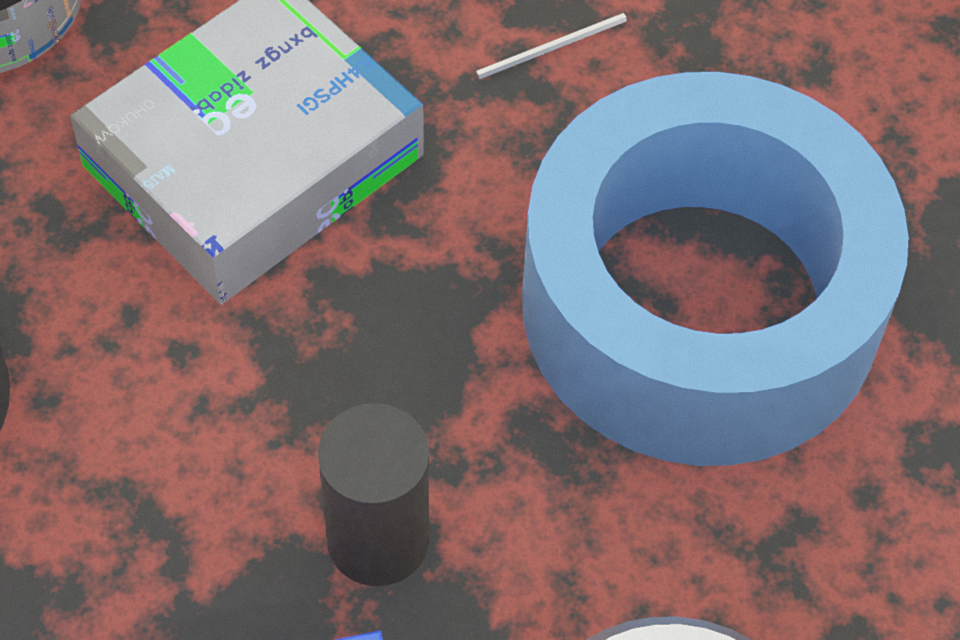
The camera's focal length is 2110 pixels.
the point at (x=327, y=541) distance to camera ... 62.6 cm
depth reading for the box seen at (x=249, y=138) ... 67.1 cm
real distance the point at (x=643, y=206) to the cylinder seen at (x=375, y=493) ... 16.2 cm
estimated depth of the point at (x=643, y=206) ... 69.0 cm
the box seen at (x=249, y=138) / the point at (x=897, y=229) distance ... 20.5 cm
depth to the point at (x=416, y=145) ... 69.7 cm
